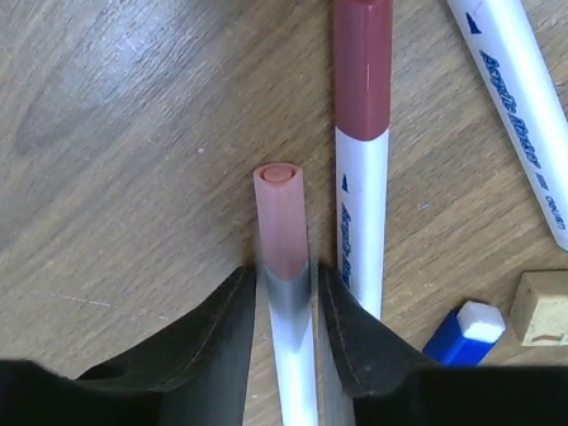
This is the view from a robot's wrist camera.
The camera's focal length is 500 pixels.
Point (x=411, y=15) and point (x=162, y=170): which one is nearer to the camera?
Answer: Looks like point (x=411, y=15).
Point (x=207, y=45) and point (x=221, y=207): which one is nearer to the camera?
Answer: Looks like point (x=207, y=45).
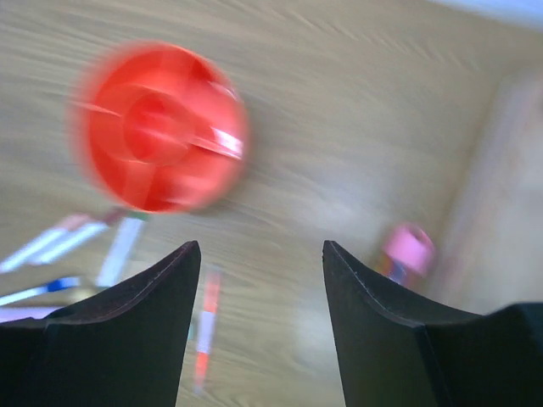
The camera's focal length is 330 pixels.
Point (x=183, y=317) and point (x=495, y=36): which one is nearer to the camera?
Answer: Looks like point (x=183, y=317).
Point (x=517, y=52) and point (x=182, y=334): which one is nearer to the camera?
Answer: Looks like point (x=182, y=334).
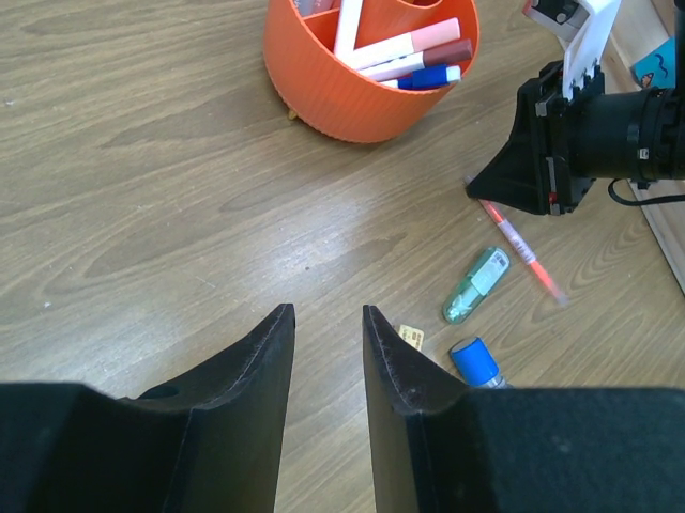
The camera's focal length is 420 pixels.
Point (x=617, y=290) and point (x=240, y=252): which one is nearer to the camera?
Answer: Looks like point (x=240, y=252).
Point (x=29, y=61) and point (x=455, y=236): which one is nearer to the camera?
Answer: Looks like point (x=29, y=61).
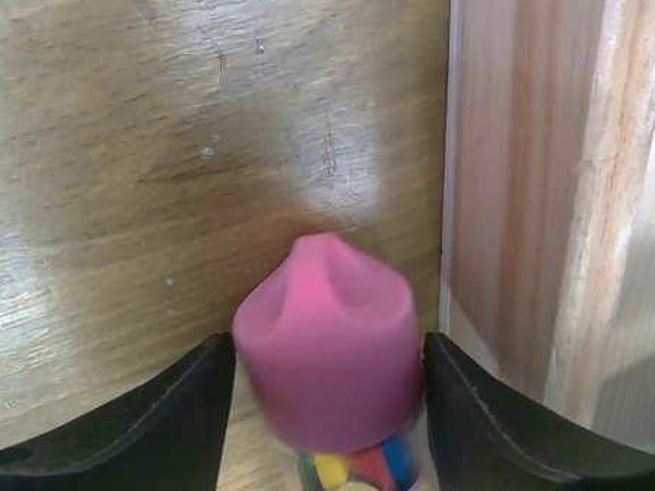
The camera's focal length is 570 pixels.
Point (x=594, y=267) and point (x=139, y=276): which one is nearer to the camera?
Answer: Looks like point (x=594, y=267).
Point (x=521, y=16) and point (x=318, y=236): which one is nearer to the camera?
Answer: Looks like point (x=521, y=16).
